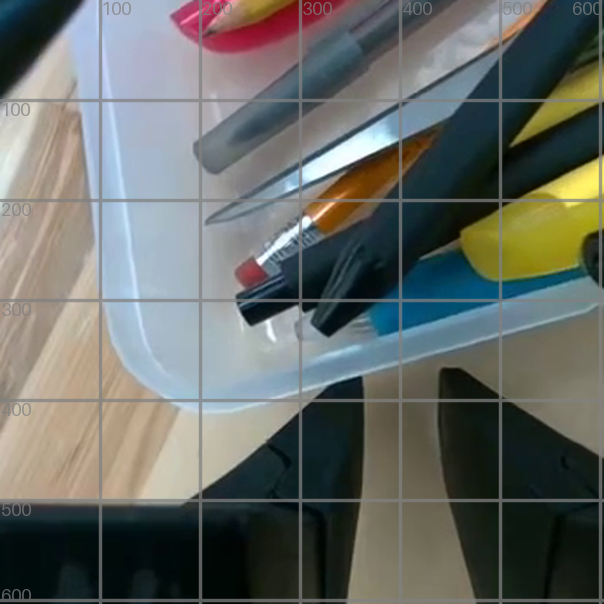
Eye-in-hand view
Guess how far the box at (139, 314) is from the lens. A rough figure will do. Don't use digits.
five inches
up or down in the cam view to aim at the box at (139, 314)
up
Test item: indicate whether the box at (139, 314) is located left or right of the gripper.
left
